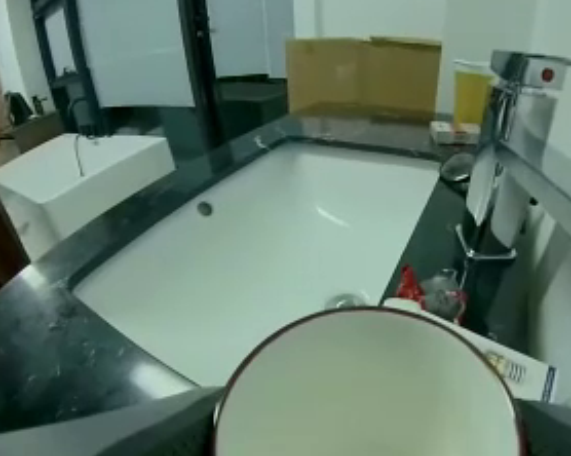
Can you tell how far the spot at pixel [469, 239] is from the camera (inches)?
9.5 in or so.

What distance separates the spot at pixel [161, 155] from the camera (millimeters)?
It's roughly 1735 mm from the lens.

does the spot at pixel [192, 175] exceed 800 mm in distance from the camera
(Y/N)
N

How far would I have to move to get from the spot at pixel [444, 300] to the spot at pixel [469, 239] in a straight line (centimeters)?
~9.0 cm

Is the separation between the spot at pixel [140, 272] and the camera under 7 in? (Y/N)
N

